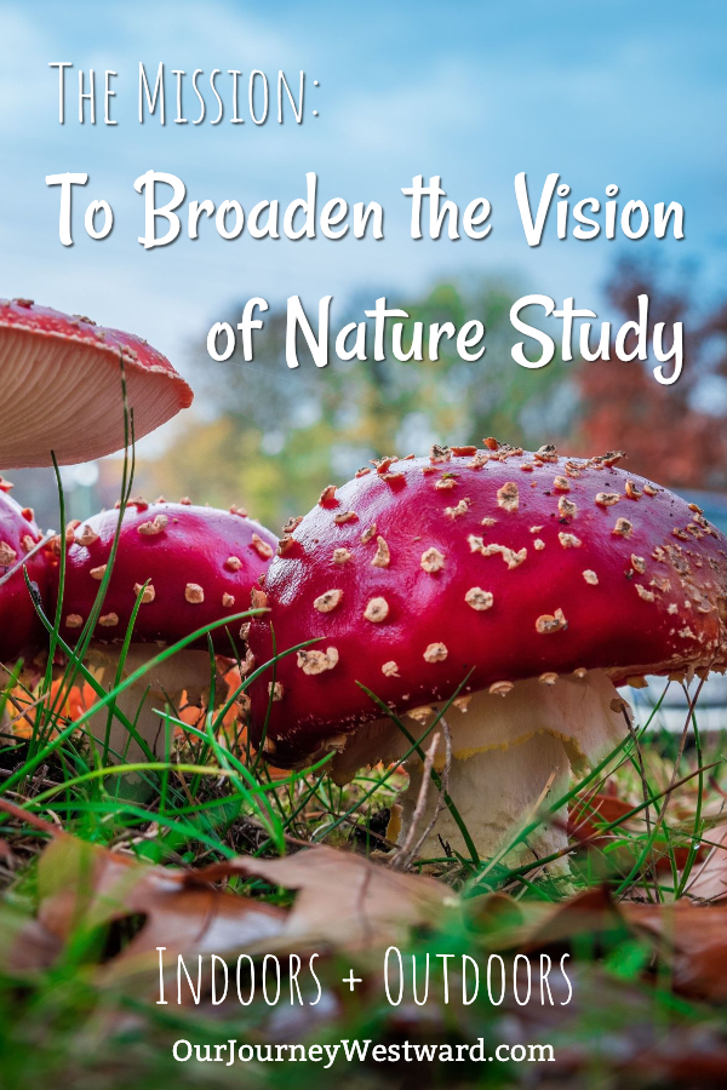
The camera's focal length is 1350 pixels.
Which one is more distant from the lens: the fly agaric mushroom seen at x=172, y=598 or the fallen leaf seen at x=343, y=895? the fly agaric mushroom
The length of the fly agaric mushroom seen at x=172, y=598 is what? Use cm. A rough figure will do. roughly 9 centimeters
